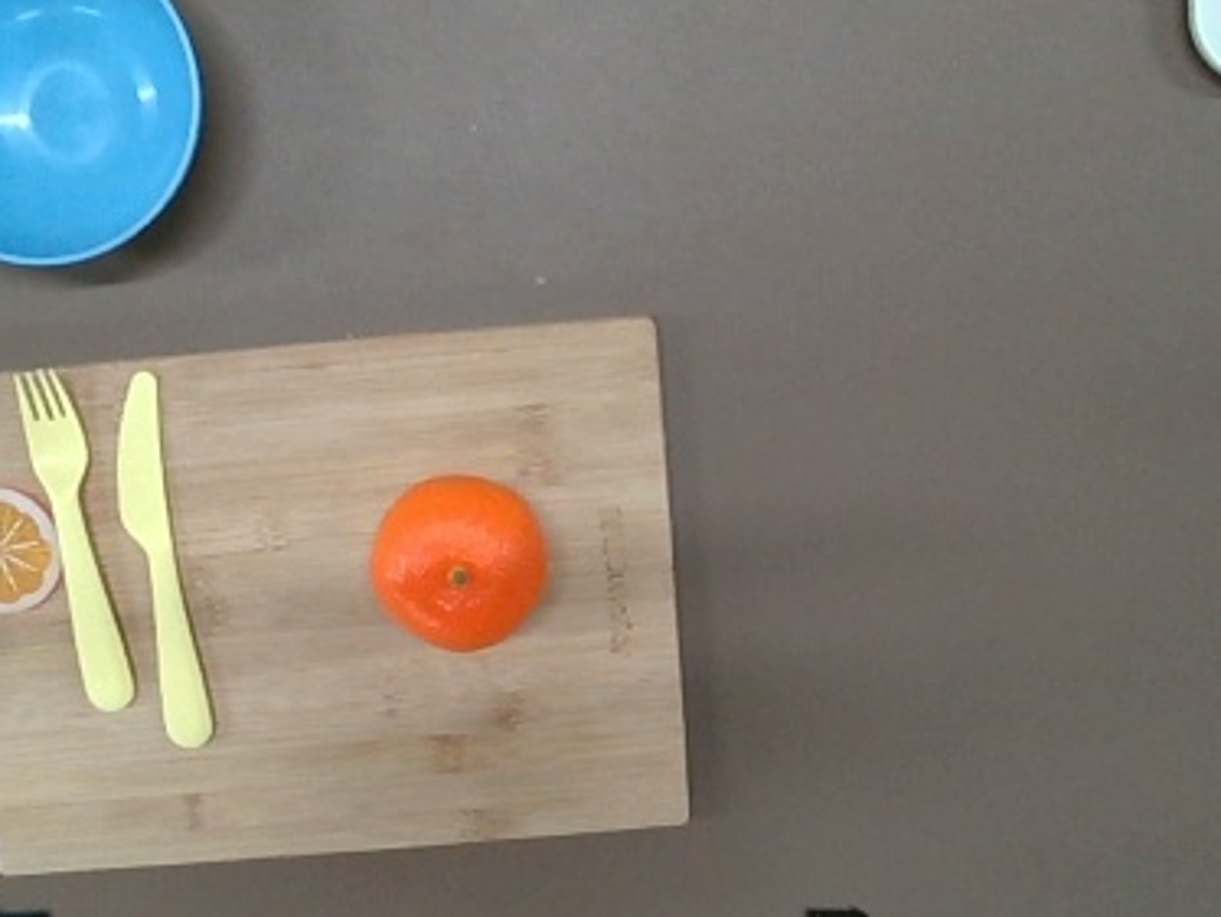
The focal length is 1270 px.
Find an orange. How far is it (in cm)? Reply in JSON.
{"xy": [461, 543], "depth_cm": 52.0}
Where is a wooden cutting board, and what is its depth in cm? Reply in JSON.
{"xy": [367, 739], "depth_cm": 58.9}
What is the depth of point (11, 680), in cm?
58.5
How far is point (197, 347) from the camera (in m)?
0.575
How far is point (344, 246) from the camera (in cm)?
56.9
